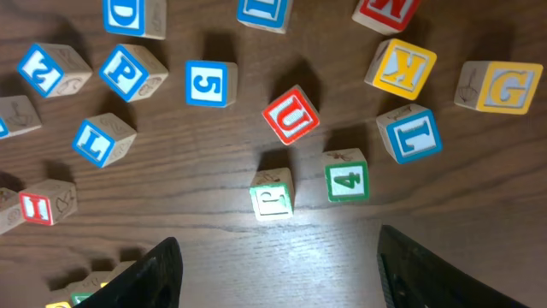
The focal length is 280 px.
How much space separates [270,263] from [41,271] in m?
0.269

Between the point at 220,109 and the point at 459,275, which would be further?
the point at 220,109

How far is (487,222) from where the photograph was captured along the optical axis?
22.8 centimetres

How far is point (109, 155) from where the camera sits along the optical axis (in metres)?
0.222

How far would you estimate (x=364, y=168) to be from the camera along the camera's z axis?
19.6 centimetres

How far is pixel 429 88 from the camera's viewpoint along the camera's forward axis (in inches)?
7.99

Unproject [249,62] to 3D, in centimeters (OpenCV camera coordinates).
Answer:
(-1.7, -7.0, 21.4)

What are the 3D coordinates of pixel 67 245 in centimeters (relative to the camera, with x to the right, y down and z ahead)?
(-22.1, 10.1, 29.8)

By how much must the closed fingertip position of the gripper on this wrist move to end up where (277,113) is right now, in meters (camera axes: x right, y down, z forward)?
(0.005, -0.062, 0.098)

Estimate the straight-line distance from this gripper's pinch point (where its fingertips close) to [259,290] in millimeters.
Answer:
215

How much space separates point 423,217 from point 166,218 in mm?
234

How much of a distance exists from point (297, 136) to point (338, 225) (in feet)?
0.331

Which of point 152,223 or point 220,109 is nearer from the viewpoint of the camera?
point 220,109

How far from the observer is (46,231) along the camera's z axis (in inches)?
11.64

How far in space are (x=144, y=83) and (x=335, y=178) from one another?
0.508ft

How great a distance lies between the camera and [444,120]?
0.208 meters

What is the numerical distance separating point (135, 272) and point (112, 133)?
18.3cm

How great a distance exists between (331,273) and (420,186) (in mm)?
115

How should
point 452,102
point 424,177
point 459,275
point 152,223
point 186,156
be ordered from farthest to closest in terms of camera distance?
point 152,223, point 186,156, point 424,177, point 452,102, point 459,275

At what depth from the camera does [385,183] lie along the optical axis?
229mm

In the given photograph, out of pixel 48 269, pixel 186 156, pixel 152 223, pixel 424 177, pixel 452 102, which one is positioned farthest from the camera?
pixel 48 269

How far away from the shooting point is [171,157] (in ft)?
0.815

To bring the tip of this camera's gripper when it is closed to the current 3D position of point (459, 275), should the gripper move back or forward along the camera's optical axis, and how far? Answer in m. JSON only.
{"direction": "back", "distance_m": 0.033}

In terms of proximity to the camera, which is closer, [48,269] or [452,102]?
[452,102]

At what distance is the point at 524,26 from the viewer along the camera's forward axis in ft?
0.602

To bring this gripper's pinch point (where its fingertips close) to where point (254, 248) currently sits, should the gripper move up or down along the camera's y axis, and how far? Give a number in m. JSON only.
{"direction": "down", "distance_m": 0.057}

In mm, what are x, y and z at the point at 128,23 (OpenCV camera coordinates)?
(-97, -88, 187)
